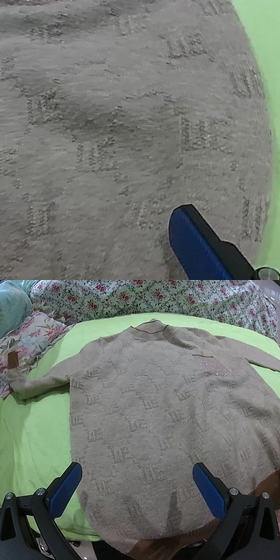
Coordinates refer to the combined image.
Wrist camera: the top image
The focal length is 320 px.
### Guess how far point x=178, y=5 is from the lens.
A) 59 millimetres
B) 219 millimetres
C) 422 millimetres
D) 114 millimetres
B) 219 millimetres

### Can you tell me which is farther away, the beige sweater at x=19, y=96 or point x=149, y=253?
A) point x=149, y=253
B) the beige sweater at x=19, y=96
B) the beige sweater at x=19, y=96

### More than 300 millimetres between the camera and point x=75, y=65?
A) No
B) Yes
A) No

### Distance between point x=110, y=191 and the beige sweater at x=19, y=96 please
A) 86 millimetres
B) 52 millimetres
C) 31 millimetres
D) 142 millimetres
A) 86 millimetres

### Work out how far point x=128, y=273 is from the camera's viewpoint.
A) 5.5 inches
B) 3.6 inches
A) 5.5 inches

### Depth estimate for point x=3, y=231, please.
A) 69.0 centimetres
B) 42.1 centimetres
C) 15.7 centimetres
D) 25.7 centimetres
C) 15.7 centimetres

